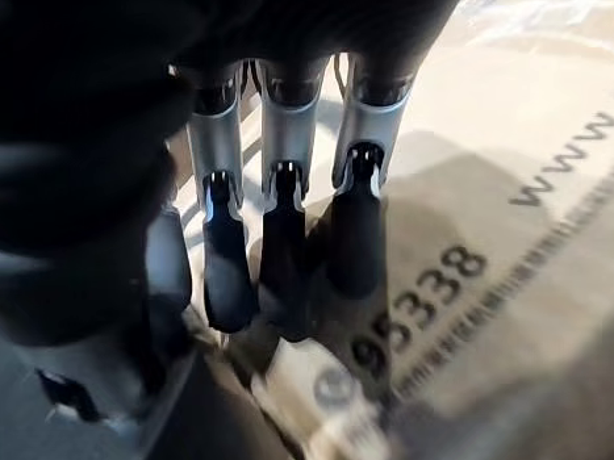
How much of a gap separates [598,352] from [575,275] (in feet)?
0.060

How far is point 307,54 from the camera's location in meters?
0.065

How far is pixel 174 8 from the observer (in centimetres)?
3.9

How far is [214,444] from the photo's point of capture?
0.266ft

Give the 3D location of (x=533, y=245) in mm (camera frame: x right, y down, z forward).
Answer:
(49, 4, 94)

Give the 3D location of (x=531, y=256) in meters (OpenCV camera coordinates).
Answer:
(0.049, 0.006, 0.095)

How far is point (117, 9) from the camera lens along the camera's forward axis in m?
0.035

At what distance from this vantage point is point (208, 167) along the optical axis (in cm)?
11.3

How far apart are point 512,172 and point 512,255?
1.76 inches

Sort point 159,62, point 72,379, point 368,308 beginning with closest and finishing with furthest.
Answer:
point 159,62
point 72,379
point 368,308

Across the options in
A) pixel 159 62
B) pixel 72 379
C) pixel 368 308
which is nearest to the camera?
pixel 159 62

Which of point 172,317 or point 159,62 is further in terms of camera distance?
point 172,317

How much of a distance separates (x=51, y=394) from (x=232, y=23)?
7.0 cm

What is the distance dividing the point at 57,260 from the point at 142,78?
0.026 meters

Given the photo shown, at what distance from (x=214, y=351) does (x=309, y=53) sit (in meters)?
0.069

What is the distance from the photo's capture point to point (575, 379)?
0.229 feet

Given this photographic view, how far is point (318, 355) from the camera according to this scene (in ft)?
0.302

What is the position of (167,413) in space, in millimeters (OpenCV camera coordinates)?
(-29, 38, 78)

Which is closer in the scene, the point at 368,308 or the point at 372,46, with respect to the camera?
the point at 372,46

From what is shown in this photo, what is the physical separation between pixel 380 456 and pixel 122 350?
5.0cm

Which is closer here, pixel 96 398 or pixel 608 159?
pixel 96 398

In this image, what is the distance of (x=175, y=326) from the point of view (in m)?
0.084

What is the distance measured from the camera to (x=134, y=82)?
4.2 cm
